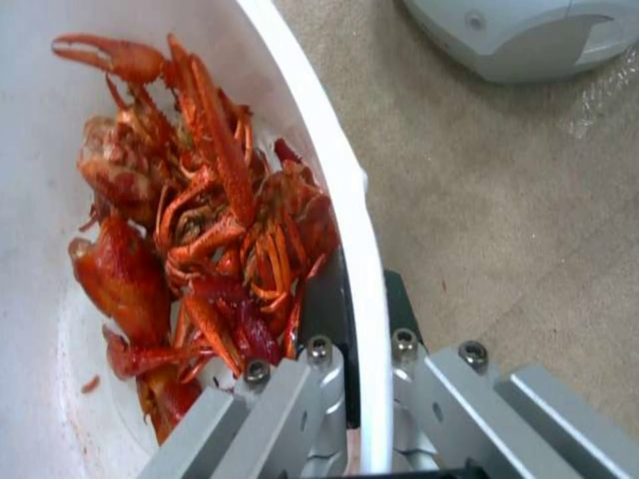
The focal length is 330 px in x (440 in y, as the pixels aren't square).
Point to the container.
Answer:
(353, 199)

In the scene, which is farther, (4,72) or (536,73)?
(536,73)

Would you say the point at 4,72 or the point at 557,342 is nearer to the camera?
the point at 4,72

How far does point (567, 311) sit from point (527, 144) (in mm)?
239

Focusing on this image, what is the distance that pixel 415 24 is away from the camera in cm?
70.2

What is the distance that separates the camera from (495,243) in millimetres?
623

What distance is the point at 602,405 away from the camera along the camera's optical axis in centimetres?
56.2

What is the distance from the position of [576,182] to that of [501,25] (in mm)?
266

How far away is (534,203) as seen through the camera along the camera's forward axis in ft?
1.97

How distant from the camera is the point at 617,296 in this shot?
1.808 feet

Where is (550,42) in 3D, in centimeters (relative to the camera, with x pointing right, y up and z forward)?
(34.9, 22.4, 48.9)

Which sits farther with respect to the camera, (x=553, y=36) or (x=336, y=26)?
(x=336, y=26)

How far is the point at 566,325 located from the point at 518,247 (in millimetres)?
128

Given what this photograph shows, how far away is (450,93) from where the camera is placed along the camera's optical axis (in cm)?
66.8

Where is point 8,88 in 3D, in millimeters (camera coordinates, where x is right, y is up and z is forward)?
(-172, 62, 177)

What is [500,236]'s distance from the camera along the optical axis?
62.0cm

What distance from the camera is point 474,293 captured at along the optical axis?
63.3 centimetres

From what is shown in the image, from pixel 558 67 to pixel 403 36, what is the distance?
0.30 metres
